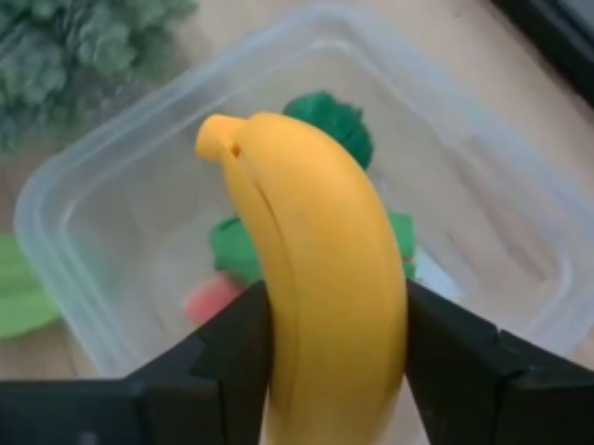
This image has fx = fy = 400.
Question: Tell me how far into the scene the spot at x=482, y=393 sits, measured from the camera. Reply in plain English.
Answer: It's about 0.063 m away.

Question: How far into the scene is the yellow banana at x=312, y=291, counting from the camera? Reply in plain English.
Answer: About 0.082 m.

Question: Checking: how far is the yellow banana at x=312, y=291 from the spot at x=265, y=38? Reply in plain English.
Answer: Roughly 0.132 m.

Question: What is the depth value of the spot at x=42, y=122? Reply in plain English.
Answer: It's about 0.164 m away.

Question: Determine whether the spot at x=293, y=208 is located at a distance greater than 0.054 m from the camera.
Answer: Yes.

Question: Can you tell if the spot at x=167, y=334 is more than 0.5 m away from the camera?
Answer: No.

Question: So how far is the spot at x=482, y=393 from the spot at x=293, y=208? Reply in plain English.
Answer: That's roughly 0.047 m.

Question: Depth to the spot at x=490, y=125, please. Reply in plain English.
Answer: Maybe 0.159 m.

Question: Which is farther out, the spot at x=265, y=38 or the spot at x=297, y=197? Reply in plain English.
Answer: The spot at x=265, y=38.

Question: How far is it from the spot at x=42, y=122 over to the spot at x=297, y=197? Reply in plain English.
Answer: About 0.138 m, straight-line.

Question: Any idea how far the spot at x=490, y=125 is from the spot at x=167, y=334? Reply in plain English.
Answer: approx 0.173 m

